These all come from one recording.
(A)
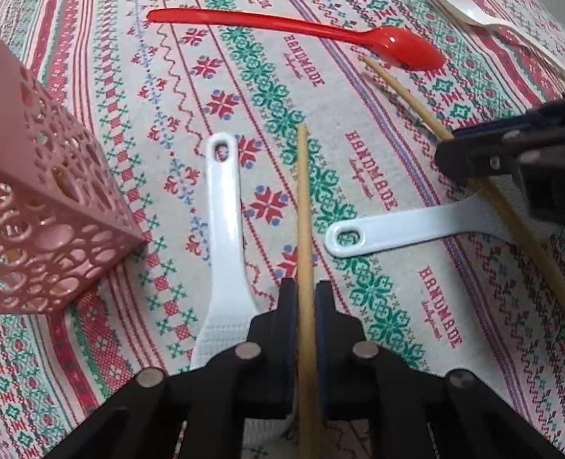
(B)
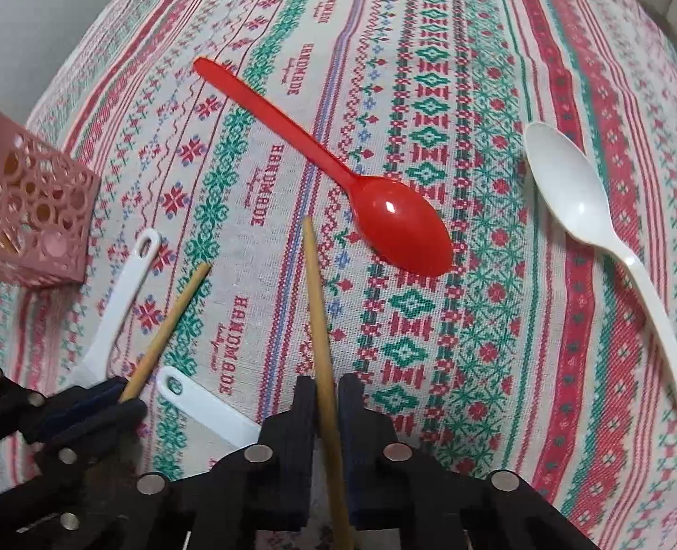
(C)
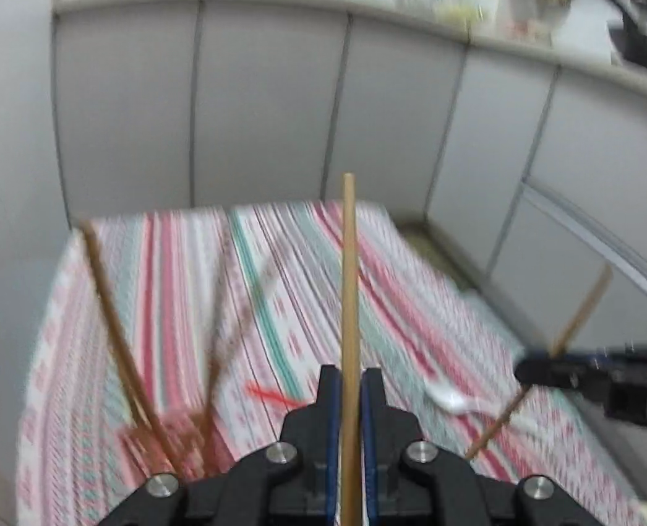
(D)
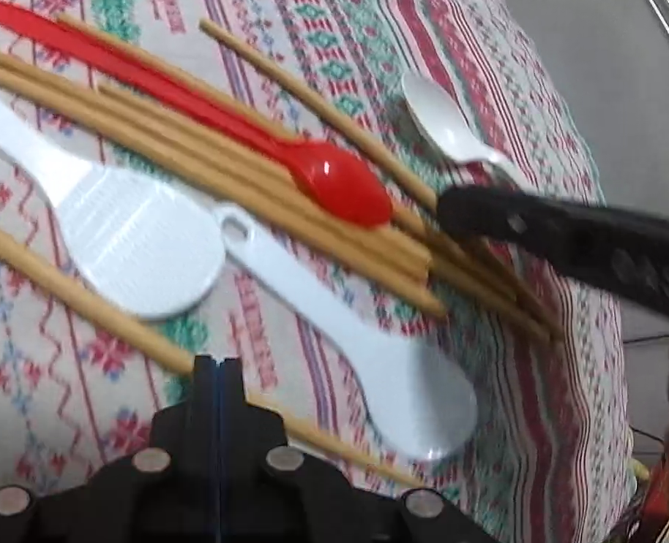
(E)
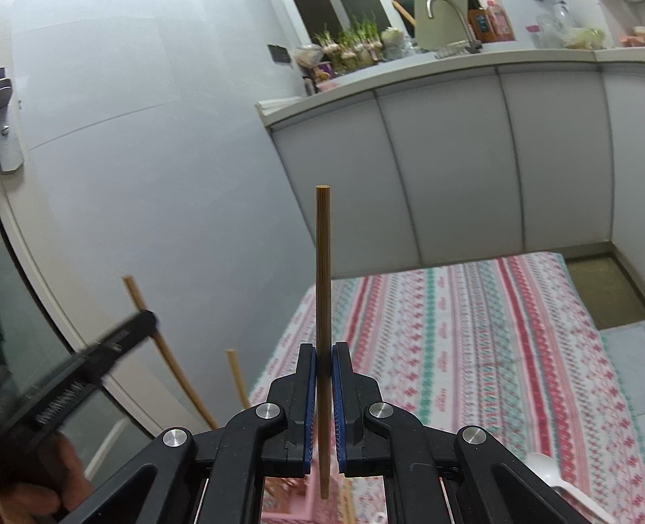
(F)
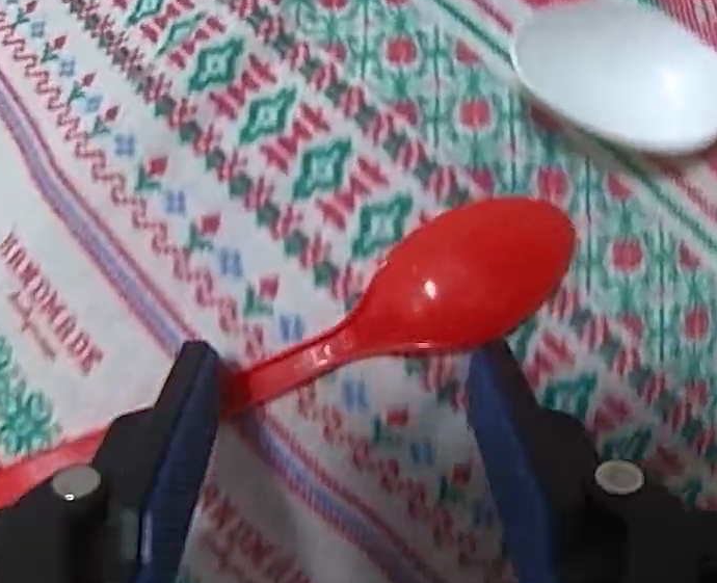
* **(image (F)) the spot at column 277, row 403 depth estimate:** 12.7 centimeters
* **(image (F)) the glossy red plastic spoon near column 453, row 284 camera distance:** 12.0 centimeters
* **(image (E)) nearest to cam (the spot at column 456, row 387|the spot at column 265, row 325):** The spot at column 456, row 387
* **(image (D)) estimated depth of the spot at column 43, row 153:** 14.1 centimeters
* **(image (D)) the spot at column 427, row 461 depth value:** 19.5 centimeters
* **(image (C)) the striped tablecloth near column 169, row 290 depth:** 45.9 centimeters
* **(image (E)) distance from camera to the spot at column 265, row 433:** 6.8 centimeters
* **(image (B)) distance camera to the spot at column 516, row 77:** 11.2 centimeters
